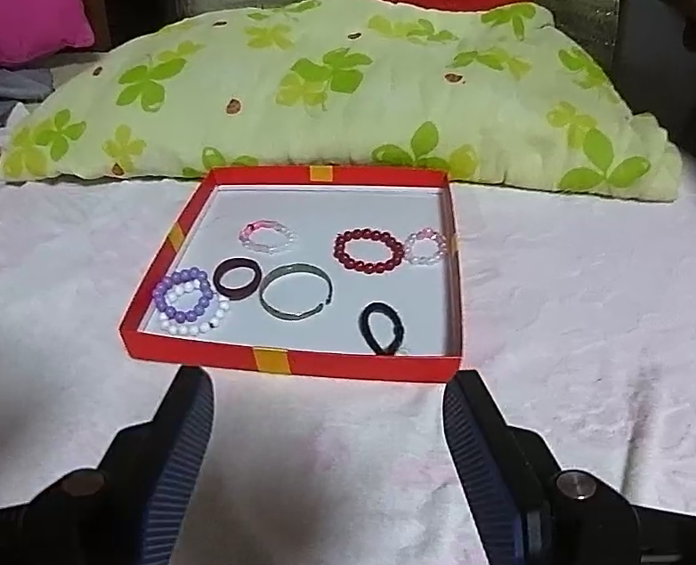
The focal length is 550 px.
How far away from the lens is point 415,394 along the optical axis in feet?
1.30

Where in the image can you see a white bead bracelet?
(201, 326)

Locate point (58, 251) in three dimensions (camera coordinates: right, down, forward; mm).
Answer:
(-317, -29, 540)

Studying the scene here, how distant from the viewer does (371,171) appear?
59.5cm

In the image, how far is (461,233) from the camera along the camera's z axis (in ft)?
1.79

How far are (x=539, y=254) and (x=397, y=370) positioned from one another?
22.0 centimetres

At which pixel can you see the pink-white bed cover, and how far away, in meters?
[626,366], 0.411 meters

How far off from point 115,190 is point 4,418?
1.158 ft

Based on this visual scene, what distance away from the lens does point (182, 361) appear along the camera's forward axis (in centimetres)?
42.2

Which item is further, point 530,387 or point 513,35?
point 513,35

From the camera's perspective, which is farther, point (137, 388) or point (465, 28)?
point (465, 28)

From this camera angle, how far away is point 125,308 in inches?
18.58

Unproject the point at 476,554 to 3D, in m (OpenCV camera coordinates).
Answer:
(0.079, 0.168, 0.300)

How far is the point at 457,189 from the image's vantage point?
2.004 ft

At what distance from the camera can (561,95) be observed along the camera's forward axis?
60.3 cm

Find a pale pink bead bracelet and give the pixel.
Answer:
[425, 247]

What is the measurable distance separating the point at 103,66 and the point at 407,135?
46.9 cm

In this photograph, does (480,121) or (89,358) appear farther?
(480,121)

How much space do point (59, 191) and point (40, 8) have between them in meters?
0.41

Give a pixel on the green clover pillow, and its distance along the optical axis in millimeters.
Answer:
(341, 90), 603 millimeters

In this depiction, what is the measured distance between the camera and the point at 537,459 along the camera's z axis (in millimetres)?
89
